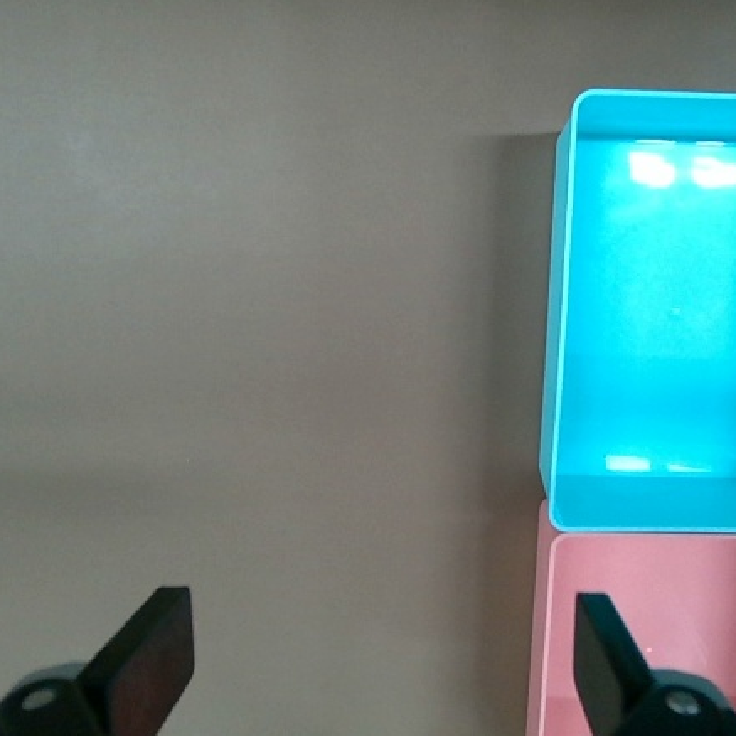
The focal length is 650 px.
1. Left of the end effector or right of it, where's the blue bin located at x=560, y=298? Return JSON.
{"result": "right"}
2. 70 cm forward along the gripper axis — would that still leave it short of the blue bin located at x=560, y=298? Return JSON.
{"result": false}
